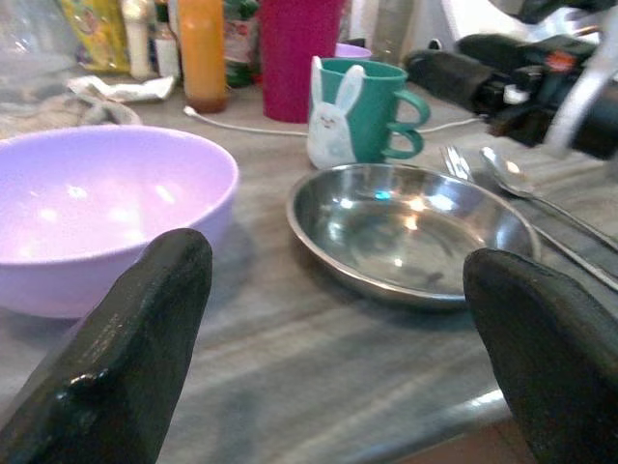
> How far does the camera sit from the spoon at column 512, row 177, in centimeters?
35.7
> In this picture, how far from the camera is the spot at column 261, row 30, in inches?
17.6
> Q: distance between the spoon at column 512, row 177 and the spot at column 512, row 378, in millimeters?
321
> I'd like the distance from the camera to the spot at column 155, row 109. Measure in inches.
19.1
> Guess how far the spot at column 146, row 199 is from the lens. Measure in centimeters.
24.8
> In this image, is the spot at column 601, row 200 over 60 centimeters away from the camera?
No.
